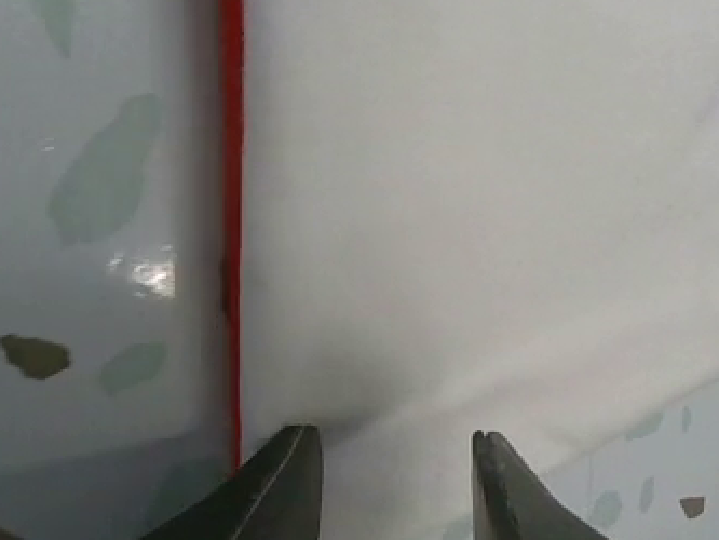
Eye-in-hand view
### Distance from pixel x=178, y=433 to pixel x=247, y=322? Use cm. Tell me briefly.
Estimated: 2.1 centimetres.

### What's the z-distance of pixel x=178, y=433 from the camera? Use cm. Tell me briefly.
The depth is 14.0 centimetres.

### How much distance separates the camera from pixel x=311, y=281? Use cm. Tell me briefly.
14.7 centimetres.

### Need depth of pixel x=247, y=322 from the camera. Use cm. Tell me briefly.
Approximately 14.1 centimetres.

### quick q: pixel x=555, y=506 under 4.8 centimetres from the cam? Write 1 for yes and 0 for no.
0

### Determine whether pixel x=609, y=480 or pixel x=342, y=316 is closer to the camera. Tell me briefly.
It's pixel x=342, y=316.

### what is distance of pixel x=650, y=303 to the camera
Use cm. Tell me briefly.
Looks like 20.9 centimetres.

